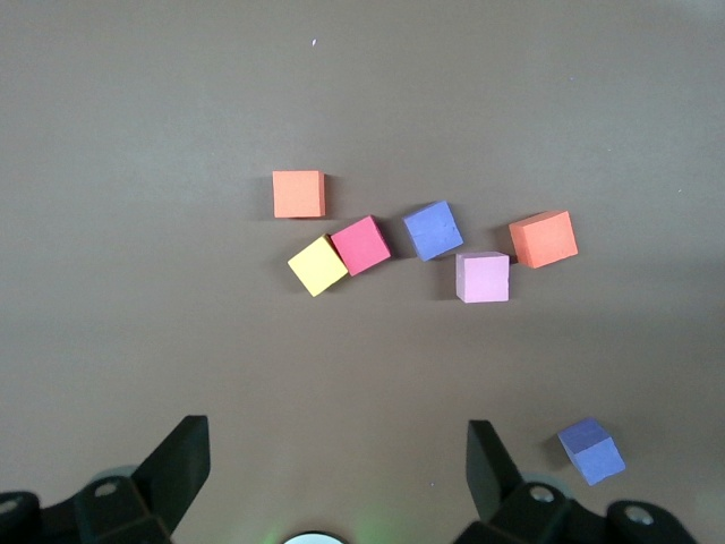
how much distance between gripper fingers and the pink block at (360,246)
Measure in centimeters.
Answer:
Approximately 43.1 cm.
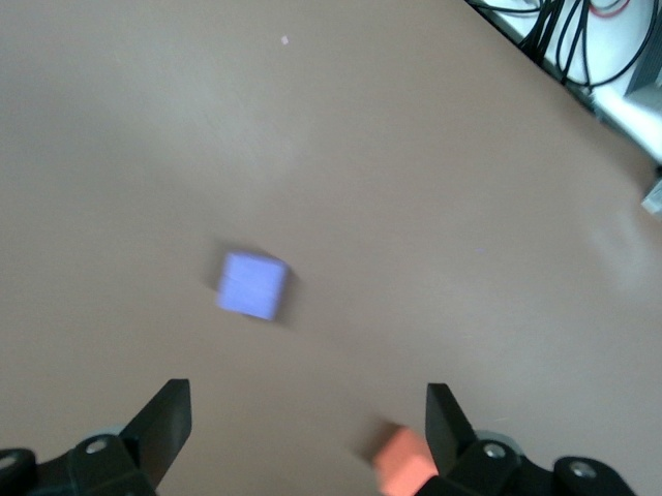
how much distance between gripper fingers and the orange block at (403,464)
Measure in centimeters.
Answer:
Approximately 36.1 cm.
